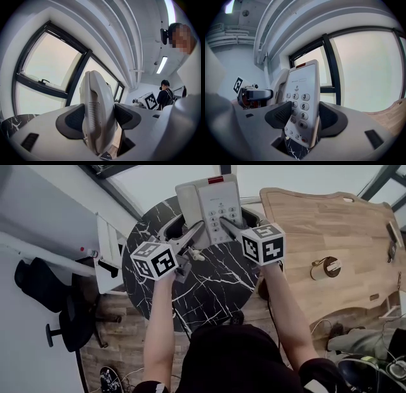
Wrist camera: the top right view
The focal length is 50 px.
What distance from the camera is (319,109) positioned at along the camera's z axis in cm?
8.1

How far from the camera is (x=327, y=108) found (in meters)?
0.062

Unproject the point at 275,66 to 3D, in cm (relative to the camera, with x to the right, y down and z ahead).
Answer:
(-78.9, -33.6, 110.3)

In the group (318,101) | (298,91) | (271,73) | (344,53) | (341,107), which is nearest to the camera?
(341,107)

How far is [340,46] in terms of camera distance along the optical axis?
55.1 cm

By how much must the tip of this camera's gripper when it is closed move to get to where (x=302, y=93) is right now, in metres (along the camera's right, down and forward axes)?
(-0.001, -0.025, -0.009)

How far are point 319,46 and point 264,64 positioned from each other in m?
1.493

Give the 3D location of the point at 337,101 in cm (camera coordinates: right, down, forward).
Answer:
(48.9, 33.1, 61.8)

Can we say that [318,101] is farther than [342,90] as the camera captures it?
No

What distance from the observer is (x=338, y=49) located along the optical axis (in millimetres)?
581

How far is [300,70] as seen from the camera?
11.7 cm

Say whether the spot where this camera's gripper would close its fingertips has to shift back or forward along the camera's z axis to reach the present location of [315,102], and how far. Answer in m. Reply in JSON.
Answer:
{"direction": "back", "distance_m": 0.027}

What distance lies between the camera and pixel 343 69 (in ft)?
1.959

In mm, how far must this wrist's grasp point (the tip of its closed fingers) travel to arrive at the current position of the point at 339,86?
673

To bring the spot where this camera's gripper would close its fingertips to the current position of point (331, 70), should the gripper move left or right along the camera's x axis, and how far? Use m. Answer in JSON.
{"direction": "right", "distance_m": 0.385}

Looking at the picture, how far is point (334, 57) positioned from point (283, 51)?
3.004 feet

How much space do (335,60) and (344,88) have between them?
18.11 inches

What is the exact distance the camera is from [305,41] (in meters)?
0.704

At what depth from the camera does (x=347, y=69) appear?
56.4 cm

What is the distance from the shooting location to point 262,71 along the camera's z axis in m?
1.336

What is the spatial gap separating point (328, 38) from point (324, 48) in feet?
0.543

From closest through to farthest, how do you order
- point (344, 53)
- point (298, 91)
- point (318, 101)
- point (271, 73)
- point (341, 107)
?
1. point (341, 107)
2. point (318, 101)
3. point (298, 91)
4. point (344, 53)
5. point (271, 73)

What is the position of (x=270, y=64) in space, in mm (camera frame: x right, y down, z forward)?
(-1208, -522, 1360)

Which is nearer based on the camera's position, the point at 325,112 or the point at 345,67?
the point at 325,112

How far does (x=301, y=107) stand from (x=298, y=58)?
104.8cm

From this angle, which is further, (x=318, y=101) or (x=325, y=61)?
(x=325, y=61)

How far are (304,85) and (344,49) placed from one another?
33.77 inches
